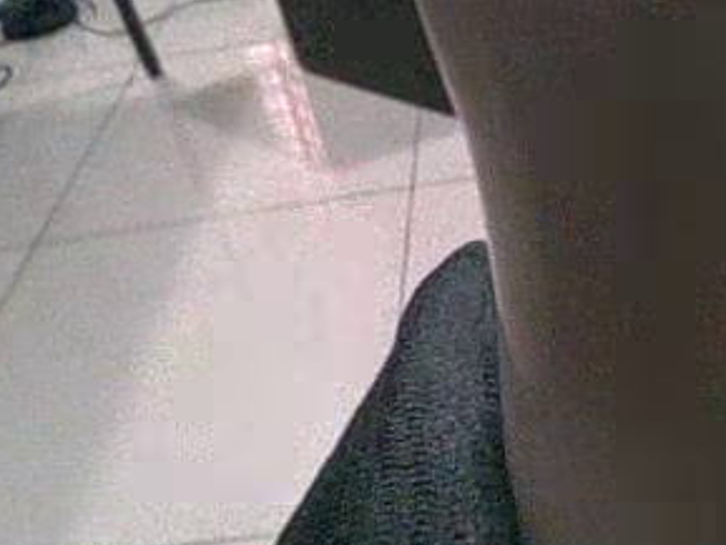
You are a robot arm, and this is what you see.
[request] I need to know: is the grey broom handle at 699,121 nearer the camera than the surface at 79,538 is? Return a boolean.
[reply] true
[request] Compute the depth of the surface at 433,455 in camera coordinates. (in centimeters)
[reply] 6.1 cm
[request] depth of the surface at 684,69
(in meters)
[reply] 0.054 m
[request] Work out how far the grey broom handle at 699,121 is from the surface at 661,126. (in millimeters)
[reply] 2 mm
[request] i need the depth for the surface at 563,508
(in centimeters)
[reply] 6.0 cm
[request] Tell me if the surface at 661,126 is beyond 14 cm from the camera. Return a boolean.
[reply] false
